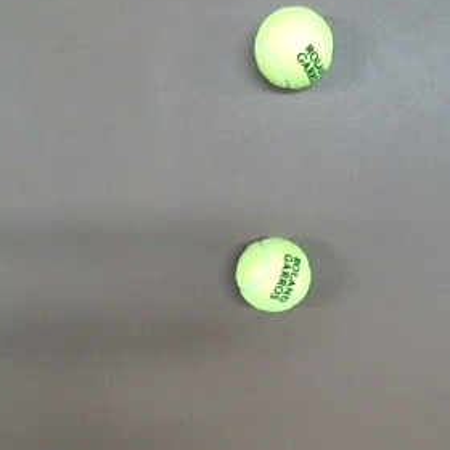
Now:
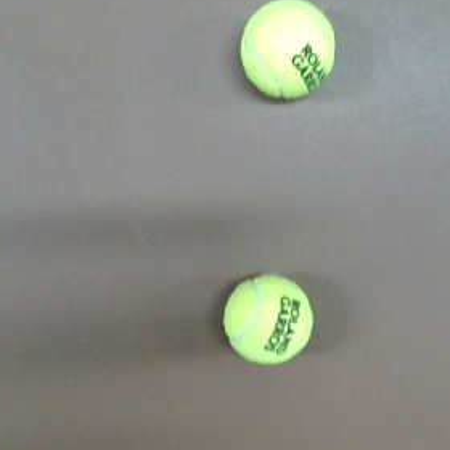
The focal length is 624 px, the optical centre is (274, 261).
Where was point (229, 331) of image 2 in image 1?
[239, 283]
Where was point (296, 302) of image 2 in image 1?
[297, 259]
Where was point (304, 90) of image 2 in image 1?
[307, 82]
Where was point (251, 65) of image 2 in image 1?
[263, 60]
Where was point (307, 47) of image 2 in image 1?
[310, 46]
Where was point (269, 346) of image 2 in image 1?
[274, 295]
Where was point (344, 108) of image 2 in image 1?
[340, 98]
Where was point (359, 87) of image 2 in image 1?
[353, 81]
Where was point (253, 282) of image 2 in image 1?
[261, 242]
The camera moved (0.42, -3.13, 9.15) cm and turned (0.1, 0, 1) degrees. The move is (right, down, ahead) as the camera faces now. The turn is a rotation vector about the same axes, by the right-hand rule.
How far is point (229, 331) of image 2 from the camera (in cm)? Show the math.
Same point in image 1: (239, 283)
Lens distortion: small
With the camera's turn undone = (239, 283) rotated by (-0.1, 0, -1) degrees = (239, 285)
Parallax in y = 285 − 331 = -46 px
Pixels from centre = 285 − 261 = 24 px
Depth = (focal length × move down − pixels from centre × move ahead) ÷ parallax = (624 × (-3.13) − 24 × 9.15) ÷ (-46) = (-1953.12 − 219.6) ÷ (-46) = -2172.72 ÷ (-46) = 47.2 cm
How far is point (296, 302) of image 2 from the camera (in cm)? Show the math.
Same point in image 1: (297, 259)
Lens distortion: small
With the camera's turn undone = (297, 259) rotated by (-0.1, 0, -1) degrees = (297, 260)
Parallax in y = 260 − 302 = -42 px
Pixels from centre = 260 − 261 = -1 px
Depth = (focal length × move down − pixels from centre × move ahead) ÷ parallax = (624 × (-3.13) − (-1) × 9.15) ÷ (-42) = (-1953.12 − (-9.15)) ÷ (-42) = -1943.97 ÷ (-42) = 46.3 cm
